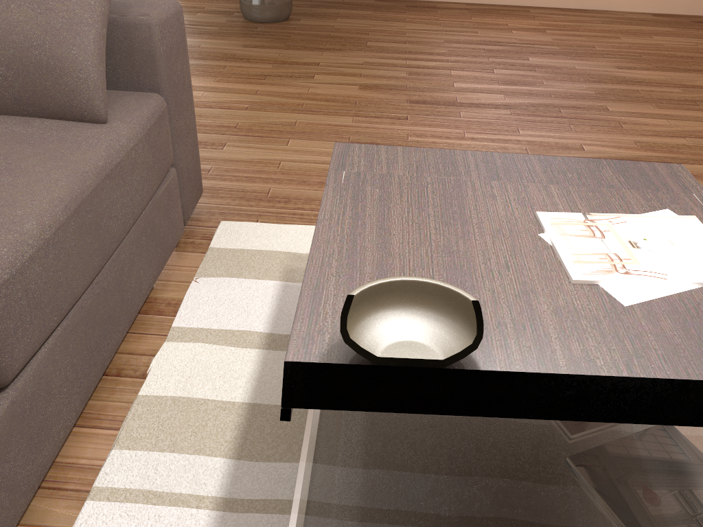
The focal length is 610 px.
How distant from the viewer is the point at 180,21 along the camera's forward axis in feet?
6.28

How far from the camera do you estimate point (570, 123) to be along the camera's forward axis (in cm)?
326

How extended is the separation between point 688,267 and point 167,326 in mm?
1337

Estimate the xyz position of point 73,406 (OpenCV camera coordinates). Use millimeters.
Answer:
(-628, 323, 1374)

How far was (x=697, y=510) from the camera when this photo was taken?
100 centimetres

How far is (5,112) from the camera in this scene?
60.6 inches

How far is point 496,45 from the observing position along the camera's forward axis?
453cm

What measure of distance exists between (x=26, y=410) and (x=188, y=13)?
4548mm

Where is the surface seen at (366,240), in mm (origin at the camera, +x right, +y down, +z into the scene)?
(28, -43, 1144)

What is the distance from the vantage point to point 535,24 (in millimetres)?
5165

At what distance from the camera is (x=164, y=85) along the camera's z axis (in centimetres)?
184

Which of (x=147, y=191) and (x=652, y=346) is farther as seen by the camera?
(x=147, y=191)

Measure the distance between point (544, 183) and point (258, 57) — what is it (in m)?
3.11

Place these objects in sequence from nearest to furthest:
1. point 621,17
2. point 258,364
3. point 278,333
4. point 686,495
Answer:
1. point 686,495
2. point 258,364
3. point 278,333
4. point 621,17

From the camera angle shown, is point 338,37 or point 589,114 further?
point 338,37

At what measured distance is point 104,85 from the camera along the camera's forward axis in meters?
1.56

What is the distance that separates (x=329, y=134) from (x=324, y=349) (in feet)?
7.39

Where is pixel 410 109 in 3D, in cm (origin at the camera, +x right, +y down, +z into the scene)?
(33, -85, 334)

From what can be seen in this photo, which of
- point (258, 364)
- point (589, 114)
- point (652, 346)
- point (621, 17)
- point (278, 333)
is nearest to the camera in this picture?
point (652, 346)

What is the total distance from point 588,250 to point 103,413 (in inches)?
46.3

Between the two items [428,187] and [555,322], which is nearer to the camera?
[555,322]

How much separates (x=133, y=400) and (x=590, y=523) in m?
1.08

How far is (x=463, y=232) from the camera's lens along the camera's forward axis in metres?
1.18
